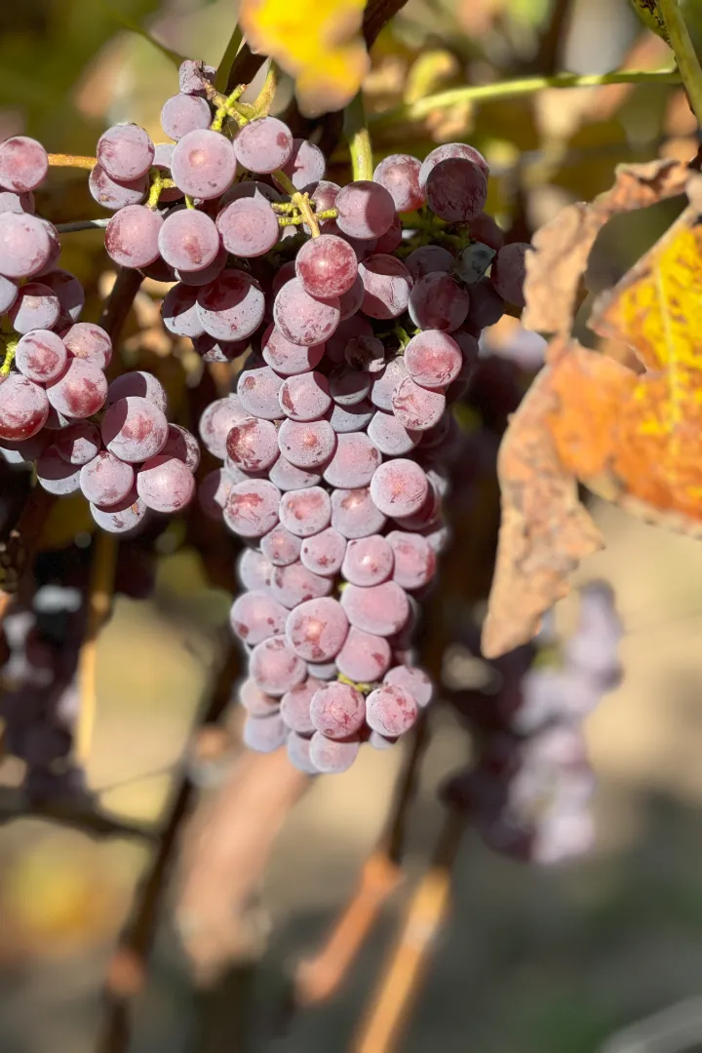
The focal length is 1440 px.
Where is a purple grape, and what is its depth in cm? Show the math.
Pixel: (376, 607)
Edge pixels: (341, 602), (409, 613)
Apparent size = √((409 − 341)² + (613 − 602)²) = 69 px
Actual size ≈ 1.7 cm
Distance = focal length × actual size / apparent size = 1440 × 1.7 / 69 = 35.5 cm
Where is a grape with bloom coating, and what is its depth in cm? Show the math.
Pixel: (317, 629)
Edge pixels: (304, 658), (331, 597)
Apparent size = √((331 − 304)² + (658 − 597)²) = 67 px
Actual size ≈ 1.7 cm
Distance = focal length × actual size / apparent size = 1440 × 1.7 / 67 = 36.5 cm
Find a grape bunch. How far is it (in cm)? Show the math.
Pixel: (541, 741)
Edge pixels: (503, 853), (592, 583)
Apparent size = √((592 − 503)² + (853 − 583)²) = 284 px
Actual size ≈ 11.1 cm
Distance = focal length × actual size / apparent size = 1440 × 11.1 / 284 = 56.3 cm
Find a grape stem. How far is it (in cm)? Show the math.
Pixel: (517, 89)
Edge pixels: (370, 118), (675, 69)
Apparent size = √((675 − 370)² + (118 − 69)²) = 309 px
Actual size ≈ 8.1 cm
Distance = focal length × actual size / apparent size = 1440 × 8.1 / 309 = 37.7 cm
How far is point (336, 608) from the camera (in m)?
0.365
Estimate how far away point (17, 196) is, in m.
0.306
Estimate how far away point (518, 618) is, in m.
0.290
